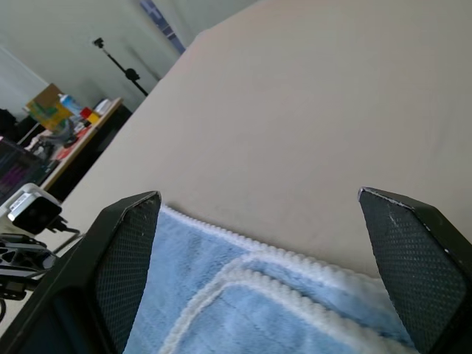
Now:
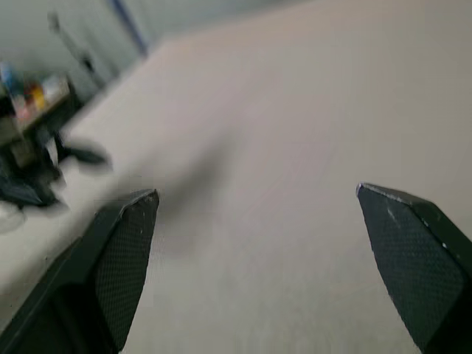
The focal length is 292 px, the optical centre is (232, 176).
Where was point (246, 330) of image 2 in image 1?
out of view
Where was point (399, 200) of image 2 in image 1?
on the gripper
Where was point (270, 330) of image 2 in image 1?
out of view
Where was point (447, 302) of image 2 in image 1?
on the gripper
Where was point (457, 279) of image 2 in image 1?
on the gripper
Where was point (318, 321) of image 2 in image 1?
out of view
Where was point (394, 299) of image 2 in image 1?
on the gripper
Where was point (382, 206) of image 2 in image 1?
on the gripper
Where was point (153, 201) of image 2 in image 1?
on the gripper
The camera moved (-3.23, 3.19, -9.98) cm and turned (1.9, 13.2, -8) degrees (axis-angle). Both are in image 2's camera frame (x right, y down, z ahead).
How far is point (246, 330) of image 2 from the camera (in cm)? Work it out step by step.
In image 1: out of view, so can't triangulate
Depth by eye ≈ 20.1 cm
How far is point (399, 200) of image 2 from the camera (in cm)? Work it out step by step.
In image 1: it moves with the camera, so can't triangulate
Depth by eye ≈ 7.8 cm
